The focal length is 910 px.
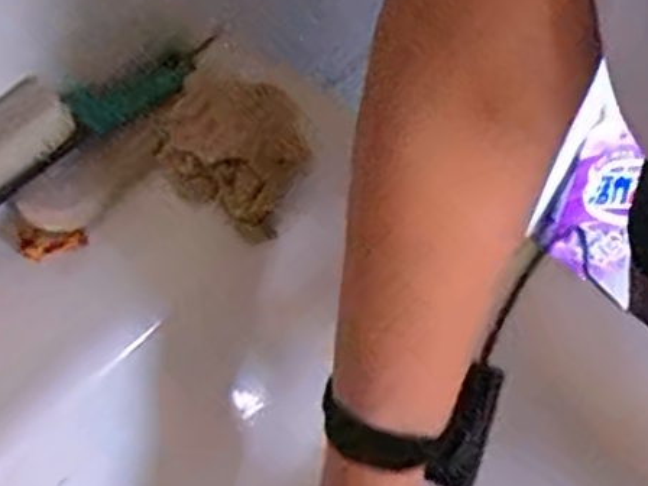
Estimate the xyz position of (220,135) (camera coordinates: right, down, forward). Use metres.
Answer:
(-0.060, -0.063, 0.551)

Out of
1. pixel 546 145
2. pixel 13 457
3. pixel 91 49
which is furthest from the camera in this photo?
pixel 91 49

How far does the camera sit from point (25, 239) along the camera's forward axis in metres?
0.56

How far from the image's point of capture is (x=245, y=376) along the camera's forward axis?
1.901ft

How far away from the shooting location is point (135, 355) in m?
0.55

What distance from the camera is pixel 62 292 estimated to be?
1.832 feet

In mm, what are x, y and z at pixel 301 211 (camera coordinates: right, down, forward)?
(-13, -18, 563)

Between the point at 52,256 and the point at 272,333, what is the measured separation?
13.8 centimetres

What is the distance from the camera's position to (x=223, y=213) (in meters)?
0.55

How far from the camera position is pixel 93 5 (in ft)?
1.85

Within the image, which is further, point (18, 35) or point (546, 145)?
point (18, 35)

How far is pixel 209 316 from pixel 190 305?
0.044 feet

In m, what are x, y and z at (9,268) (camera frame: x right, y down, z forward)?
(-0.184, 0.016, 0.560)

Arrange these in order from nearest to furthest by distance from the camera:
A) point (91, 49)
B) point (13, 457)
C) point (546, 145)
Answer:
point (546, 145) → point (13, 457) → point (91, 49)

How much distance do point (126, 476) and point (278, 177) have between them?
201 millimetres

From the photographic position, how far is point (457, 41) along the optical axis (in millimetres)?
352

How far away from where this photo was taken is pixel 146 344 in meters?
0.55

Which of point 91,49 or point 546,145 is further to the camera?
point 91,49

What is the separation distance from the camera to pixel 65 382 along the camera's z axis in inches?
21.19

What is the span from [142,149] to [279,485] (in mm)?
229

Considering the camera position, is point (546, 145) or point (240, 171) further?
point (240, 171)

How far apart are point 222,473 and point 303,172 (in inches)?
7.73

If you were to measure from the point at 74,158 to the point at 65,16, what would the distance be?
0.08 m
